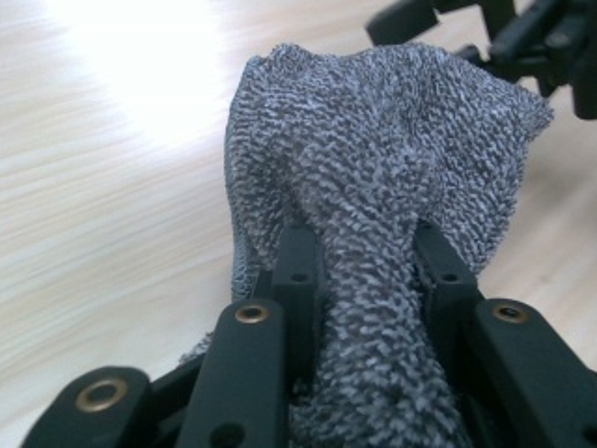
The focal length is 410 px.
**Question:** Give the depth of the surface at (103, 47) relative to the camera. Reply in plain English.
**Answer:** Roughly 29.6 centimetres from the viewpoint.

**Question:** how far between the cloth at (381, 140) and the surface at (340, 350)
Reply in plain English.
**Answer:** Close to 5.9 centimetres.

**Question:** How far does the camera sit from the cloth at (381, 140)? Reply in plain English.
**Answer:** Maybe 10.7 centimetres.

